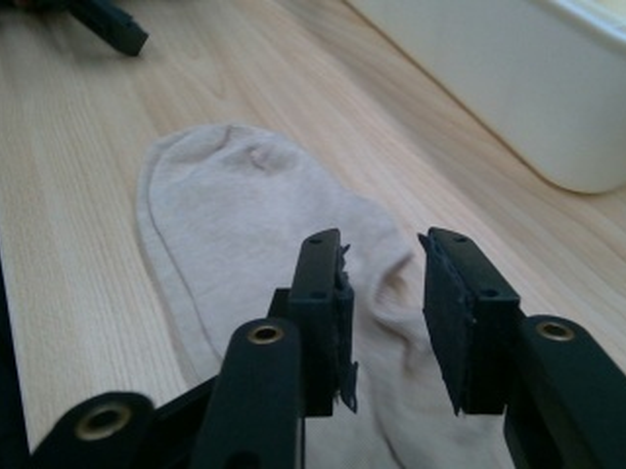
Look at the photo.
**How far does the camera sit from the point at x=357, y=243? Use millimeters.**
roughly 180 millimeters

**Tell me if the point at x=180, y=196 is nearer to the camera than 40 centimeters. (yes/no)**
yes

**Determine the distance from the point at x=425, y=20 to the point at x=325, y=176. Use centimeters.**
roughly 10.9 centimeters

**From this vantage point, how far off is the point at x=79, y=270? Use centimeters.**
roughly 18.9 centimeters

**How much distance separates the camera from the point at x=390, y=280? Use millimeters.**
roughly 171 millimeters

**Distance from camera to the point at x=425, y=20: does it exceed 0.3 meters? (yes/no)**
no

